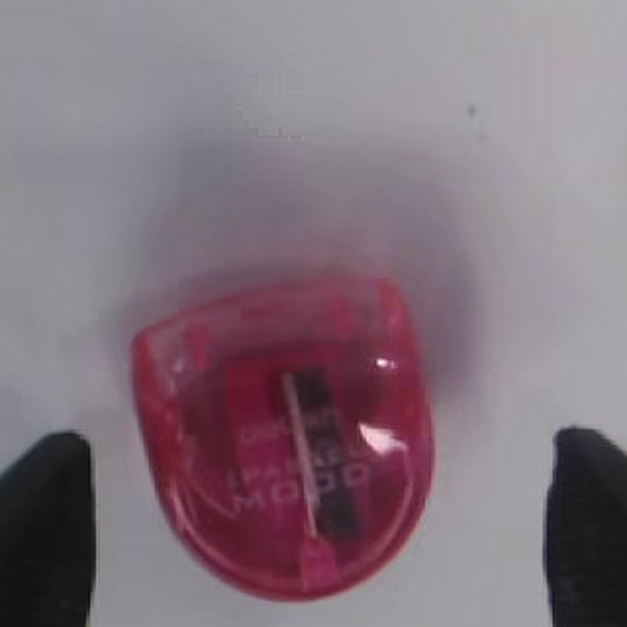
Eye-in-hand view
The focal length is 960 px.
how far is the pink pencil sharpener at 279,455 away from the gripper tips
The gap is 8 mm.

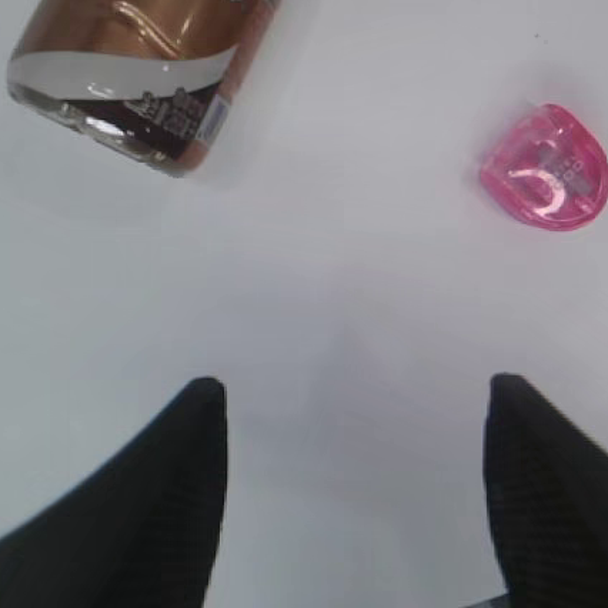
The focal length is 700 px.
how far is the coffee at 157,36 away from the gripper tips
The gap is 113 mm.

